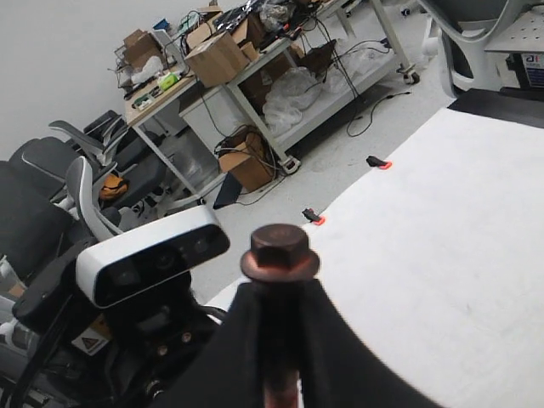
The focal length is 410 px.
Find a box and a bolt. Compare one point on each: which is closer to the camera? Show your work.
Box: at (218, 59), depth ≈ 202.1 cm
Bolt: at (280, 255), depth ≈ 9.6 cm
Depths: 9.6 < 202.1
Closer: bolt
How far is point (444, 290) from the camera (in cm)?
49.5
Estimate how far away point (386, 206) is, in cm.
65.8
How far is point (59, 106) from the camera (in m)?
3.397
